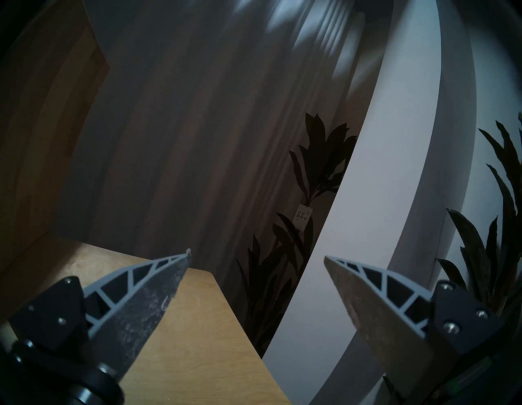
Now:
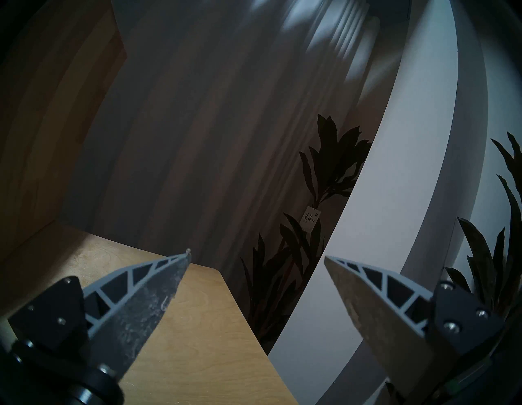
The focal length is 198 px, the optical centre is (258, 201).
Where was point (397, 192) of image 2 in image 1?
[382, 187]
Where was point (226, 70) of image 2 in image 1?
[212, 73]
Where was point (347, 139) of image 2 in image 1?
[334, 136]
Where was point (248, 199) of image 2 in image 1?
[241, 200]
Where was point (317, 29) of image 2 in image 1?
[302, 27]
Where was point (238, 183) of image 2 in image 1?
[230, 185]
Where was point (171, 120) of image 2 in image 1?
[159, 126]
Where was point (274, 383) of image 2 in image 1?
[265, 380]
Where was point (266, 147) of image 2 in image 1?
[256, 147]
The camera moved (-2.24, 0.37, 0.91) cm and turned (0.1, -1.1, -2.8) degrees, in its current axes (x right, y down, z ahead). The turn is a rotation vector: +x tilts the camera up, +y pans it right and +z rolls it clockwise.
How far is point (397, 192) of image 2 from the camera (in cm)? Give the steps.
In image 1: (382, 187)
Lens distortion: too large to triangulate
Depth by eye ≈ 45.3 cm
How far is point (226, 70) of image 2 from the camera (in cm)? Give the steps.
In image 1: (212, 73)
Lens distortion: too large to triangulate
Depth by eye ≈ 93.9 cm
